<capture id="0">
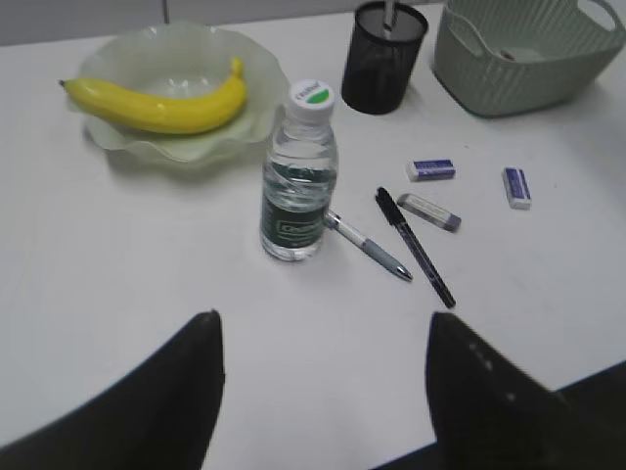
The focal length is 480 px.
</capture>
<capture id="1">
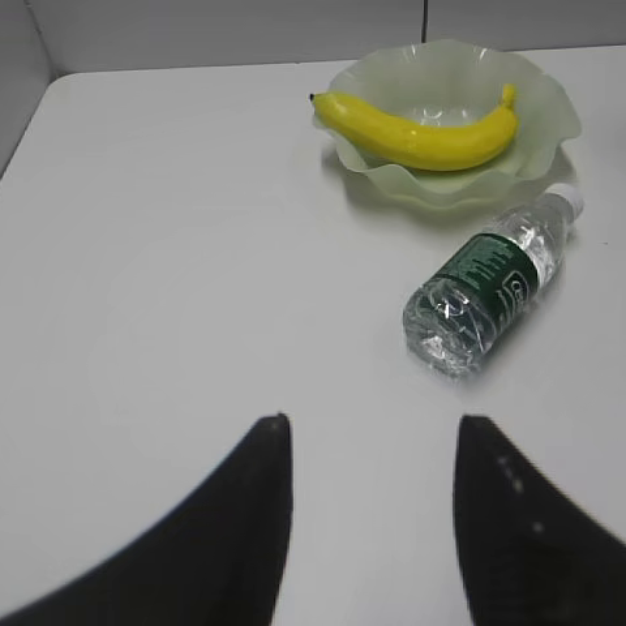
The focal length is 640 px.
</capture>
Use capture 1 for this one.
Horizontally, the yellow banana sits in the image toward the right.
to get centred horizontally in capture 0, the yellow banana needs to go right.
